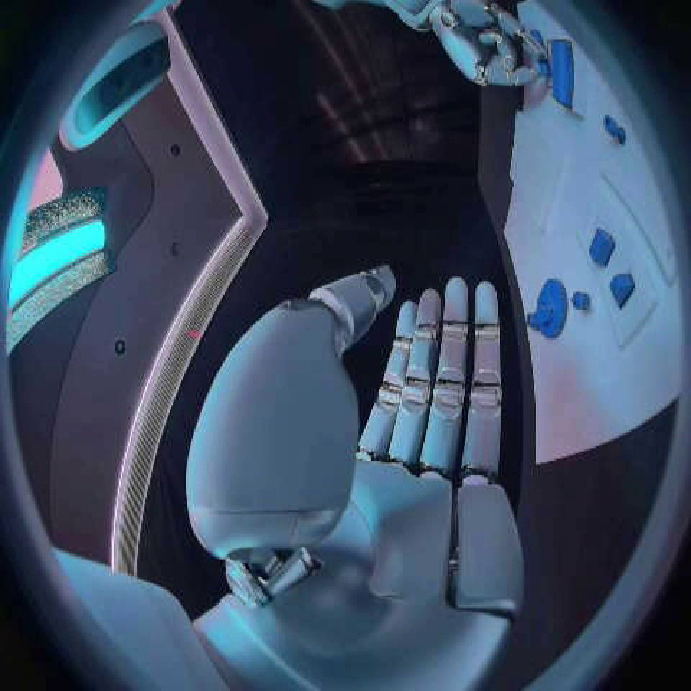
### Are the camera and the spot at pixel column 193, row 308 separated by more than 1.8 m? Return a boolean.
false

### Are the camera and the spot at pixel column 233, row 186 separated by more than 0.8 m? Return a boolean.
true

### If I drew a straight line from the spot at pixel column 233, row 186 to the spot at pixel column 193, row 308, how long would it be? (Unit: metres)
about 0.96 m

